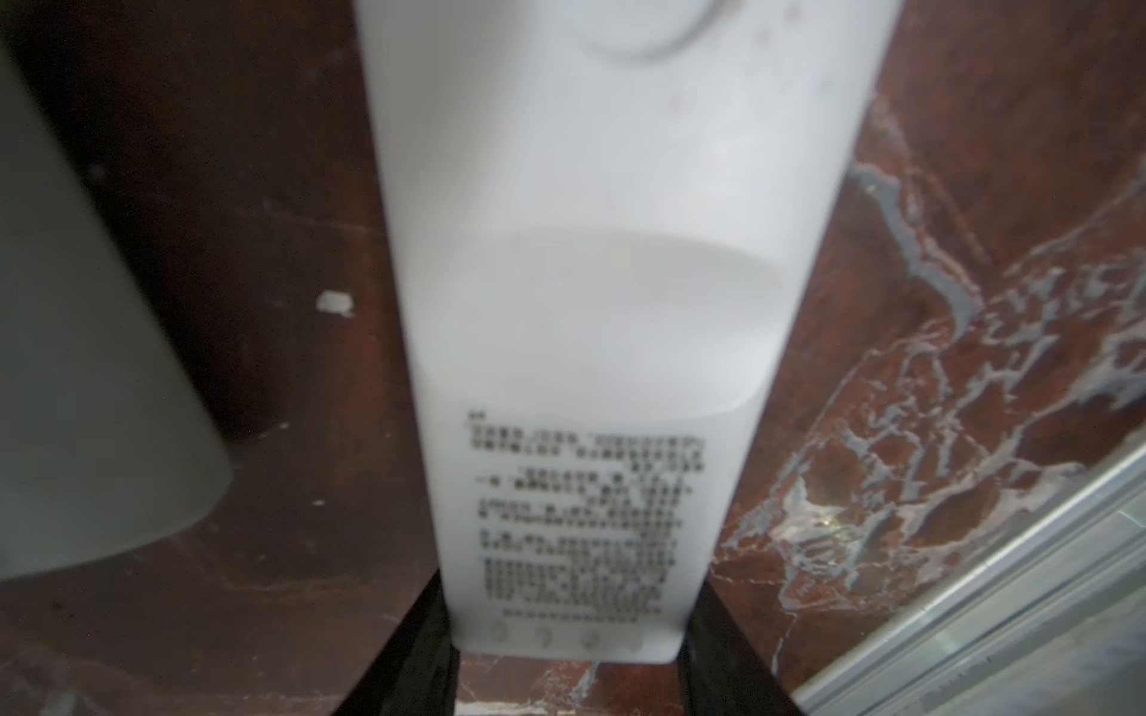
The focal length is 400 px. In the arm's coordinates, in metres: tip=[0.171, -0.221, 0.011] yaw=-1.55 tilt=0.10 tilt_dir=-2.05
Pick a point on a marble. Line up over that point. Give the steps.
Marble: at (961, 381)
Going straight down, the gripper lands at: (567, 589)
Gap right in the picture ≈ 0.083 m
Gap up in the picture ≈ 0.045 m
Picture right, in the arm's axes = (cos(yaw), sin(yaw)) = (cos(-1.55), sin(-1.55)) = (0.021, -1.000)
Picture up, in the arm's axes = (-sin(yaw), cos(yaw)) = (1.000, 0.021)
Move = gap right · picture right + gap up · picture up = 0.083 · (0.021, -1.000) + 0.045 · (1.000, 0.021) = (0.047, -0.082) m
New position = tip + move = (0.171, -0.221) + (0.047, -0.082) = (0.218, -0.303) m
Distance to move = √(0.047² + (-0.082)²) = 0.095 m
Lined up before the move (within 0.02 m)? 0.095 ≥ 0.02, so no
